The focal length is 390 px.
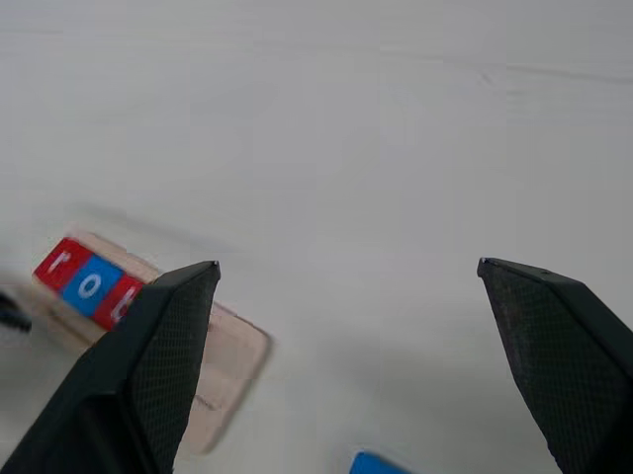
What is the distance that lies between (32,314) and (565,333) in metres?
0.286

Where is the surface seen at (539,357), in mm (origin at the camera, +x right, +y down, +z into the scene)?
(46, 24, 77)

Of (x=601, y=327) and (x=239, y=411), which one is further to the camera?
(x=239, y=411)

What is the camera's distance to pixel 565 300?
0.233ft

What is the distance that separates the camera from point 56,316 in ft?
0.784

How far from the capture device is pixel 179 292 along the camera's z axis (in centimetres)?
7.6

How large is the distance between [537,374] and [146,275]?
20.9 cm

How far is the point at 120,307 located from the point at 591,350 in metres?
0.217

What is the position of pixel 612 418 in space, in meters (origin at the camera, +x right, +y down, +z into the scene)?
(0.047, 0.028, 0.060)

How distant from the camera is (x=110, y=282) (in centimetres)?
22.8

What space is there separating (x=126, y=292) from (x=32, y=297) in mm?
83

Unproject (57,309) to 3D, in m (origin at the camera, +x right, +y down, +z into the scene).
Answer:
(-0.158, 0.045, 0.241)

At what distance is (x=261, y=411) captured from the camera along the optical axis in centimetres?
18.3

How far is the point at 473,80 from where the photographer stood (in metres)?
0.257

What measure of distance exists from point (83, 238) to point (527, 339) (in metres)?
0.267

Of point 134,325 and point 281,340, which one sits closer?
point 134,325

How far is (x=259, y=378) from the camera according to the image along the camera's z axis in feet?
0.623

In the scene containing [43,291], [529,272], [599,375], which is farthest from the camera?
[43,291]

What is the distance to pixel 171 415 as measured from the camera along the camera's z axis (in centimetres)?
7.0

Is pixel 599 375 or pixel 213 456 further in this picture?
pixel 213 456

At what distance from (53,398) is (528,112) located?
0.876 ft

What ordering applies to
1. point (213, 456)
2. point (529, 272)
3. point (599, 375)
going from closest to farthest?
point (599, 375) → point (529, 272) → point (213, 456)

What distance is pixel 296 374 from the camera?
18.7 cm
